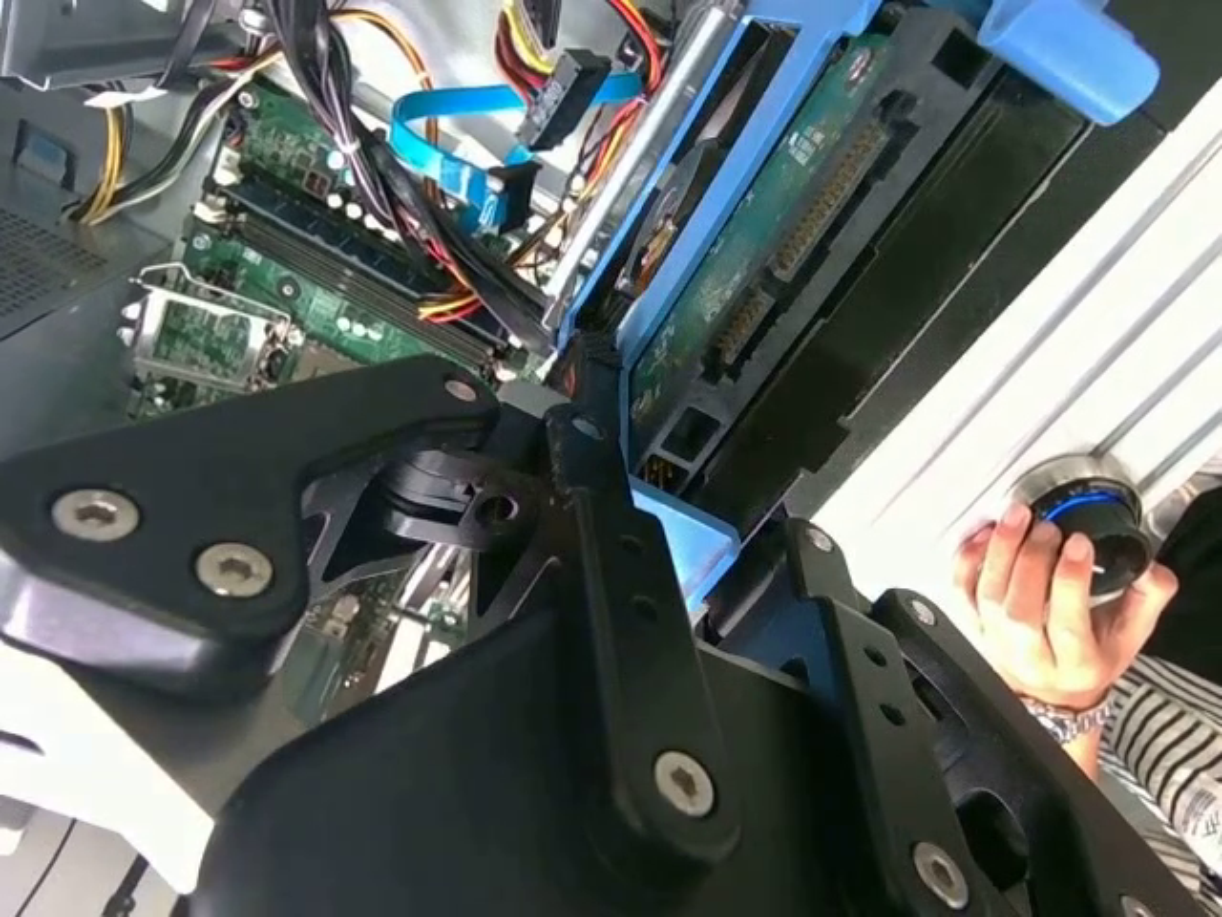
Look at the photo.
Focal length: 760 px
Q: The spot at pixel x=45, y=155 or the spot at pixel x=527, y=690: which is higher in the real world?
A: The spot at pixel x=527, y=690.
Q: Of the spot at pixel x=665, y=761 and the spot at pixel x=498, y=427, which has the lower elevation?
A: The spot at pixel x=498, y=427.
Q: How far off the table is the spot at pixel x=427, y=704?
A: 319 mm.
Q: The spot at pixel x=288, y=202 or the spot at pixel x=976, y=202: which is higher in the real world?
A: The spot at pixel x=976, y=202.
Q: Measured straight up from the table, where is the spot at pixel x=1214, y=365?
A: 0 mm.
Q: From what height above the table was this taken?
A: 365 mm.
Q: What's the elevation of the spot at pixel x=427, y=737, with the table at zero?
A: 323 mm.
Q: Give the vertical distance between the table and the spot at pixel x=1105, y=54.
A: 267 mm.
